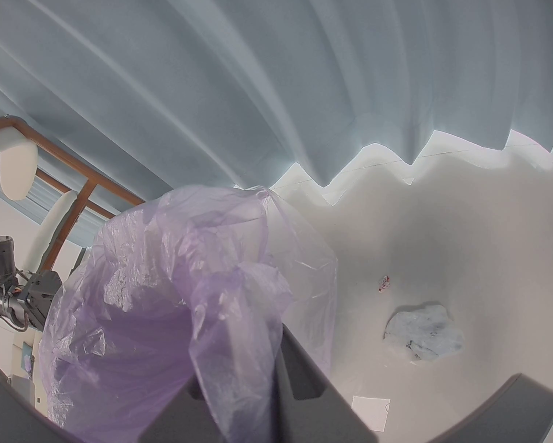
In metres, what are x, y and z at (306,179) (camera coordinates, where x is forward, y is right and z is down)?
(0.524, 0.086, -0.117)

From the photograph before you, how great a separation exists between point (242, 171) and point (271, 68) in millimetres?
261

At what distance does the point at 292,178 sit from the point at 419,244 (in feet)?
1.208

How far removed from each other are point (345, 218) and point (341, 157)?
0.460ft

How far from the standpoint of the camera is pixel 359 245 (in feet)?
1.186

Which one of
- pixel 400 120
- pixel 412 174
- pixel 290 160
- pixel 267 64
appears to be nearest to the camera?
pixel 267 64

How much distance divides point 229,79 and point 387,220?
429 mm

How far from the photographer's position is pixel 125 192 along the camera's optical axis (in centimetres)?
43.3

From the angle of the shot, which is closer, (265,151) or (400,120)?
(400,120)

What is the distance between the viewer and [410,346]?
0.179 m

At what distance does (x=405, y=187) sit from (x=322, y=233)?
0.701 feet

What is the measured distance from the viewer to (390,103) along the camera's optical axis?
293 millimetres

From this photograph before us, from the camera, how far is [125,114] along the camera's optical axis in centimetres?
35.7

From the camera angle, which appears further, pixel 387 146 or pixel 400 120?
pixel 387 146

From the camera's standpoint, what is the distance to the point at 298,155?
40.3 centimetres

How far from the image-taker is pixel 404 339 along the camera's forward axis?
197 mm

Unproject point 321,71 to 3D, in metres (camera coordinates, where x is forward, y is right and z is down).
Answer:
(0.290, 0.086, -0.273)

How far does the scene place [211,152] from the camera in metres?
0.418

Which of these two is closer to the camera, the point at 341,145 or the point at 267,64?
the point at 267,64

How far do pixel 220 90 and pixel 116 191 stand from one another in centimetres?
38.7

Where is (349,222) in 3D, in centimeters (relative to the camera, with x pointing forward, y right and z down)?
(39.9, 15.9, 0.1)

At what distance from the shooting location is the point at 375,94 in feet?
0.991

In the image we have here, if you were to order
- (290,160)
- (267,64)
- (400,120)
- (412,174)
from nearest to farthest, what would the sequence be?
(267,64) < (400,120) < (412,174) < (290,160)
